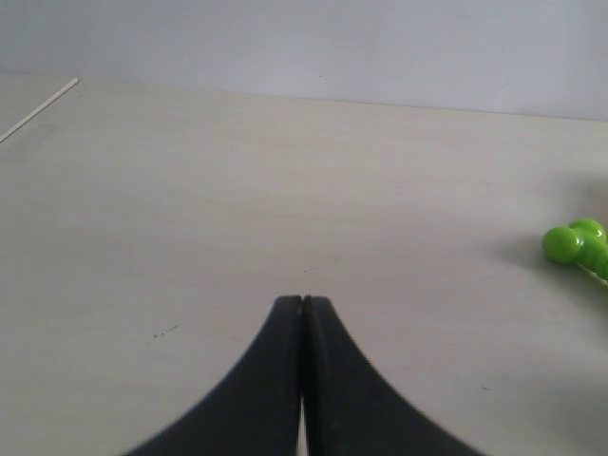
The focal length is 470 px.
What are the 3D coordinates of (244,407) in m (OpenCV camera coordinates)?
(-0.008, 0.030, 0.069)

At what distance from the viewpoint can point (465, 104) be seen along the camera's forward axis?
65.5 cm

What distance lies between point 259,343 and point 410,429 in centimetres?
3.4

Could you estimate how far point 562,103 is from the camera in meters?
0.64

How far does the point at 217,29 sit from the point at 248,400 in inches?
25.05

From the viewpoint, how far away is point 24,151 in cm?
51.9

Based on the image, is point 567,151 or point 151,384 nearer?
point 151,384

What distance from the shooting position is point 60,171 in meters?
0.49

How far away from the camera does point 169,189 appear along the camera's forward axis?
46.9 cm

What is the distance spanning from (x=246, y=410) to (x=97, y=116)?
1.980 feet

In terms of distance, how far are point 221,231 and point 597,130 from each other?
52.0cm

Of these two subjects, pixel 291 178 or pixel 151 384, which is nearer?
pixel 151 384

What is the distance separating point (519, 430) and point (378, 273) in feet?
0.47

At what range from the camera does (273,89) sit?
675mm

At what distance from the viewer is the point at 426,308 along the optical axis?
1.145ft

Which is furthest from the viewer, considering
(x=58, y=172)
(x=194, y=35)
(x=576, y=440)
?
(x=194, y=35)

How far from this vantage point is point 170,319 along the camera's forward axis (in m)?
0.34

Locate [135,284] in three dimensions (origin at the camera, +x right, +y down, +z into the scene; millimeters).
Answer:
(-129, 60, 363)

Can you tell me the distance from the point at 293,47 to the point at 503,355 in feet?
1.56

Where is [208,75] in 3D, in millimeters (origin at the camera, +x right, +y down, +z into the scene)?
(-135, -189, 674)

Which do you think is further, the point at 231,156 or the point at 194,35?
the point at 194,35

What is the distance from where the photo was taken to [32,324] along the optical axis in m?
0.33

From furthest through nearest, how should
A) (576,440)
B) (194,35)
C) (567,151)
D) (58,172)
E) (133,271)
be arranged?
(194,35) → (567,151) → (58,172) → (133,271) → (576,440)
